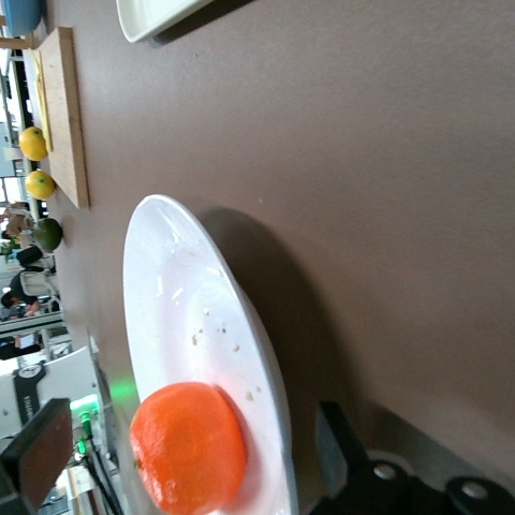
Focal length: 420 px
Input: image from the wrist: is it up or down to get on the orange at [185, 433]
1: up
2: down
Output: 2
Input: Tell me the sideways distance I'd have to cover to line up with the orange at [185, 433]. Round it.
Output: Left: 1cm
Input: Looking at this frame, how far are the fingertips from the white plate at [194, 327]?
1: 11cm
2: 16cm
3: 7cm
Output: 1
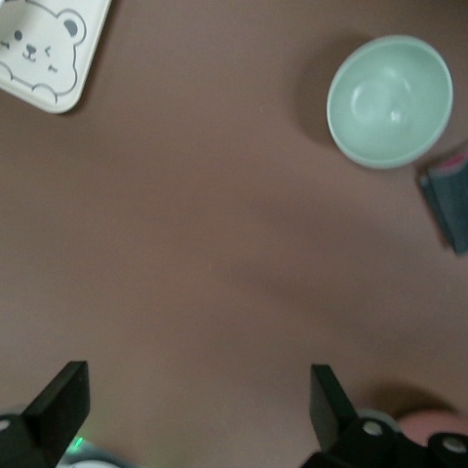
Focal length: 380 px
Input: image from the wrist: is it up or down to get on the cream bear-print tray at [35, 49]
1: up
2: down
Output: 1
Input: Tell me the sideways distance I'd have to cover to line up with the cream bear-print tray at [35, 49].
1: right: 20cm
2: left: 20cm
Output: 2
